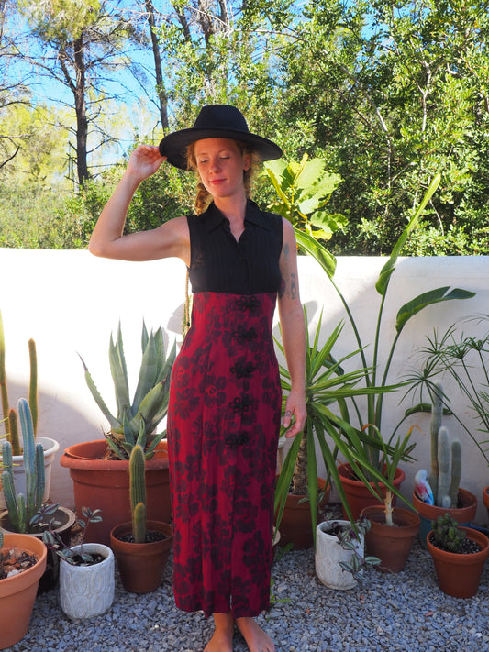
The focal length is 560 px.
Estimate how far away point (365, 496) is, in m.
2.785
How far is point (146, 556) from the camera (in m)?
2.346
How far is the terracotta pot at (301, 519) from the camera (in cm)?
274.0
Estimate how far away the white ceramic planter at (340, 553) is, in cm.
241.4
